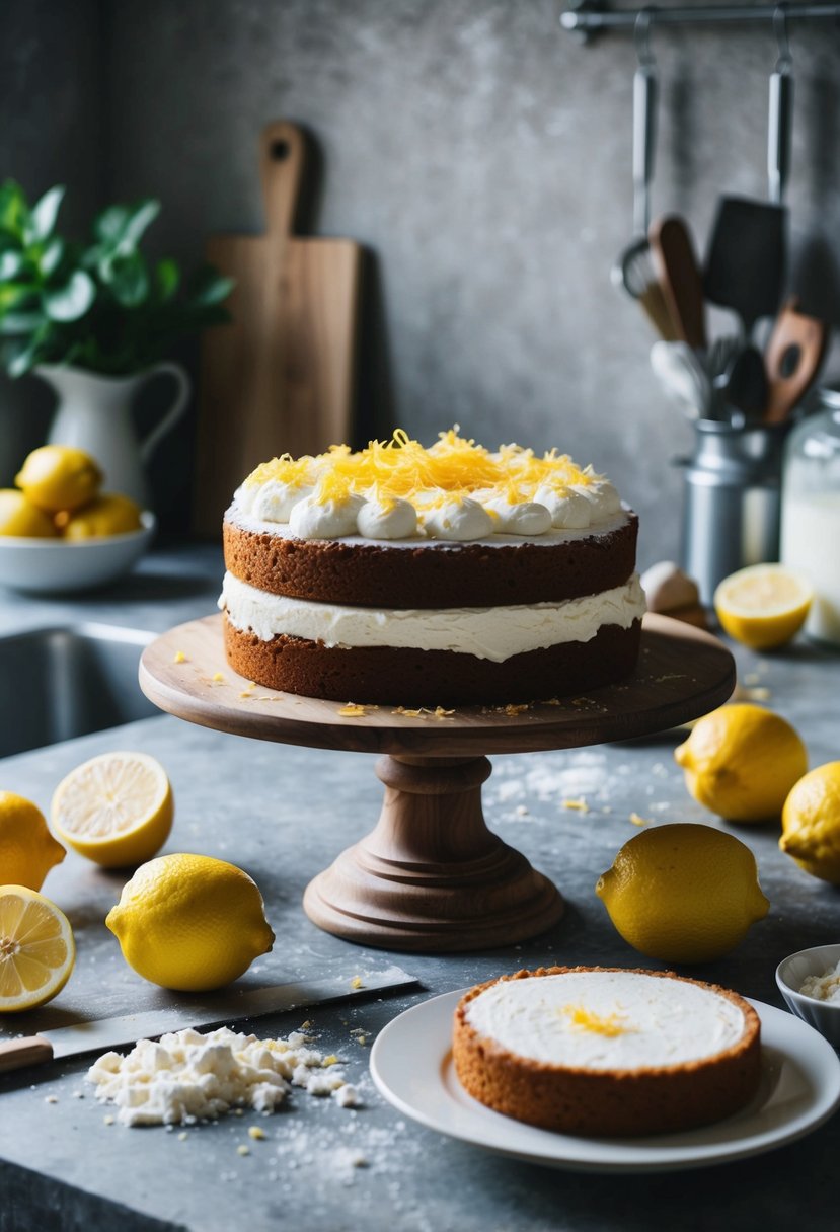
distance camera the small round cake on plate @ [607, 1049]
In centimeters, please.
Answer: 95.2 centimetres
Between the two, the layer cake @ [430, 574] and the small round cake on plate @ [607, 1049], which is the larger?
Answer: the layer cake
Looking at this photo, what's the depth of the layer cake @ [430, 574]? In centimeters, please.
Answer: 110.6 centimetres
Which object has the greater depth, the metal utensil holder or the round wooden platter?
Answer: the metal utensil holder
